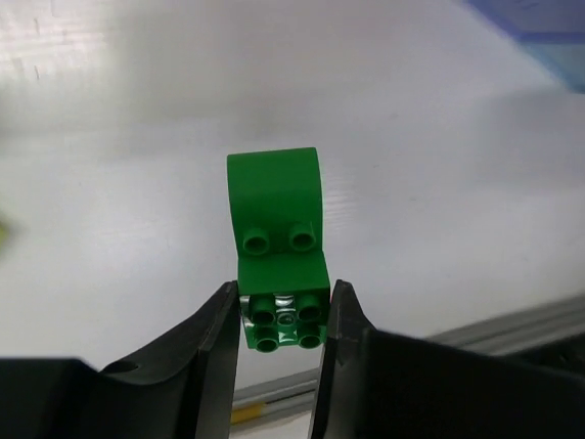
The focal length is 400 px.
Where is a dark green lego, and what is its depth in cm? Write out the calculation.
Position in the image: (275, 191)
Edge pixels: (271, 152), (289, 344)
Size in the image = √((289 − 271)² + (344 − 152)²) = 193 px
True size ≈ 7.1 cm
Depth = focal length × true size ÷ size in the image = 400 × 7.1 ÷ 193 = 14.7 cm
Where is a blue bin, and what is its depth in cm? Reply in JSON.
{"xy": [559, 31], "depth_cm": 21.8}
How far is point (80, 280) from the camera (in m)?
0.242
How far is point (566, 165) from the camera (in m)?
0.327
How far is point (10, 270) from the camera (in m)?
0.228
